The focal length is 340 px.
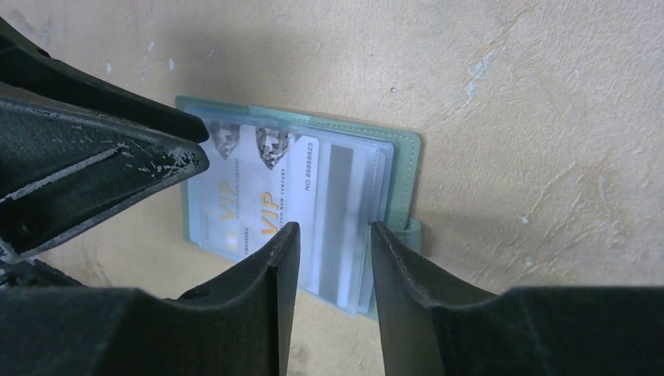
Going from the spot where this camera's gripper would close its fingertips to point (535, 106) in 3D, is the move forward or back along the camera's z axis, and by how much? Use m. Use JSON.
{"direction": "back", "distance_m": 0.019}

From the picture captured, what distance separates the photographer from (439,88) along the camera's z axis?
146 millimetres

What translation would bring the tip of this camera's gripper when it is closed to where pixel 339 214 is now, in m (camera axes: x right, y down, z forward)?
(0.002, -0.004, 0.034)

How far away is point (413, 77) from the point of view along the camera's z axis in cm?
15.0

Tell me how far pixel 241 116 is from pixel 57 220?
100 millimetres

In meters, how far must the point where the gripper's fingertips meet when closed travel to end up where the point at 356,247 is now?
0.04

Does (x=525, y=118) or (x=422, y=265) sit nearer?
(x=422, y=265)

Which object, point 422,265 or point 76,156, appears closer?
point 422,265

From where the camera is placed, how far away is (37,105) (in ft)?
0.39

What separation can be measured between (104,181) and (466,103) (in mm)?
154

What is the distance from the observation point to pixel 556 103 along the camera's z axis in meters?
0.13

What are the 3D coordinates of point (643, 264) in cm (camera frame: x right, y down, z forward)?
(11.5, 2.7, 12.7)

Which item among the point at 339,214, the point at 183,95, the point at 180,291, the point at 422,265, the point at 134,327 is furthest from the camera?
the point at 180,291

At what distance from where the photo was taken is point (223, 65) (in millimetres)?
198

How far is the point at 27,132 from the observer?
123 millimetres

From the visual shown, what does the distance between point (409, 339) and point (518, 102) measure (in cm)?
10.7

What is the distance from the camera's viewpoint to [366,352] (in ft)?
0.66

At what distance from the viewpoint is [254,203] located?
0.669 ft

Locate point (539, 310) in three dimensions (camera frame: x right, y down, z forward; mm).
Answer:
(20, 11, 33)

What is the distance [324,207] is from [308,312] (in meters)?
0.08

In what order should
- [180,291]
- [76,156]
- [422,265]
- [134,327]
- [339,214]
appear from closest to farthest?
[134,327] → [422,265] → [76,156] → [339,214] → [180,291]

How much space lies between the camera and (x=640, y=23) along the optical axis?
4.38 inches

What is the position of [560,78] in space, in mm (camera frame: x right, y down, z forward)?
(82, -43, 125)

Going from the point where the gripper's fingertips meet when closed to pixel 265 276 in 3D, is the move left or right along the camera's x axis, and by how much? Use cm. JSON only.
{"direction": "left", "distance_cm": 1.7}

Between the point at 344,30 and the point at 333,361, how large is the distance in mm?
192

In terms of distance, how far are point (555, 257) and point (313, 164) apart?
0.388ft

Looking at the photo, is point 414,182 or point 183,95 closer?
point 414,182
